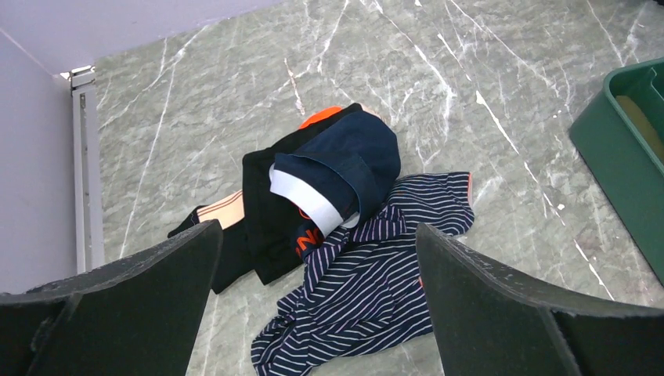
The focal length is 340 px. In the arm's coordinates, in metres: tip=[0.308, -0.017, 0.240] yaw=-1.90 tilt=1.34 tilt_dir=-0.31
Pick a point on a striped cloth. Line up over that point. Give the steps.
Striped cloth: pixel (353, 312)
Spot straight below the gripper: (341, 293)
Gap right in the picture: about 0.011 m
Gap up in the picture: about -0.015 m
Picture right, in the arm's axes = (cos(yaw), sin(yaw)) = (cos(-1.90), sin(-1.90)) = (-0.323, -0.946)
Picture up, in the arm's axes = (-sin(yaw), cos(yaw)) = (0.946, -0.323)
Move = gap right * picture right + gap up * picture up = 0.011 * (-0.323, -0.946) + (-0.015) * (0.946, -0.323) = (-0.018, -0.006) m
Goal = tip + move = (0.308, -0.017) + (-0.018, -0.006) = (0.290, -0.023) m
Distance to move = sqrt((-0.018)^2 + (-0.006)^2) = 0.019 m
Lined up already (within 0.02 m)? 0.019 < 0.02, so yes
